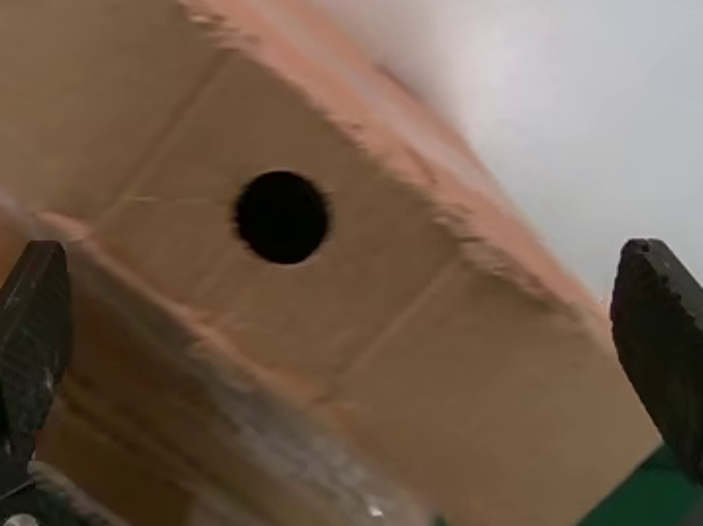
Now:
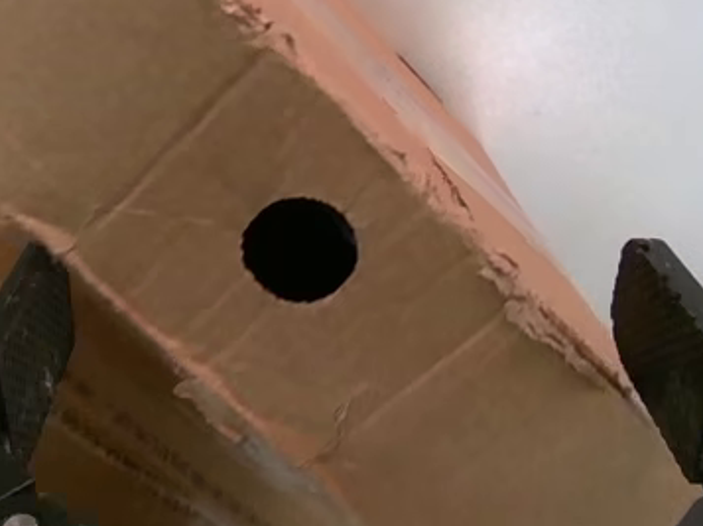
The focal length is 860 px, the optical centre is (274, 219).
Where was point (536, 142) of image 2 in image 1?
[505, 149]
